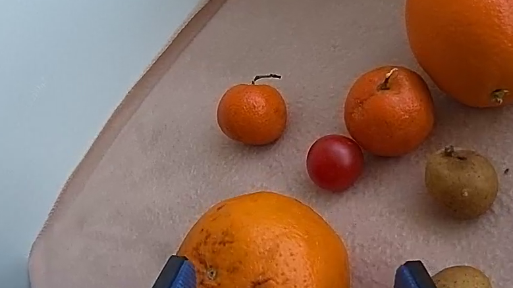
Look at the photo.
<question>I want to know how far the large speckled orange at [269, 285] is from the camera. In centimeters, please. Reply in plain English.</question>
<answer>From where the picture was taken, the large speckled orange at [269, 285] is about 12.4 cm away.</answer>
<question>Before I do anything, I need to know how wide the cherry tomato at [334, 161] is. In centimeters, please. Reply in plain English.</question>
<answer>To fit around the cherry tomato at [334, 161], the fingers should spread 2.6 cm.</answer>
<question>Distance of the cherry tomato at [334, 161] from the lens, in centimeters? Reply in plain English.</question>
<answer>Seen from the camera, the cherry tomato at [334, 161] lies at a depth of 17.7 cm.</answer>
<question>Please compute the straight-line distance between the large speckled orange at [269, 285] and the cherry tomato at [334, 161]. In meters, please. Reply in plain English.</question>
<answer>distance from the large speckled orange at [269, 285] to the cherry tomato at [334, 161] is roughly 0.071 m</answer>
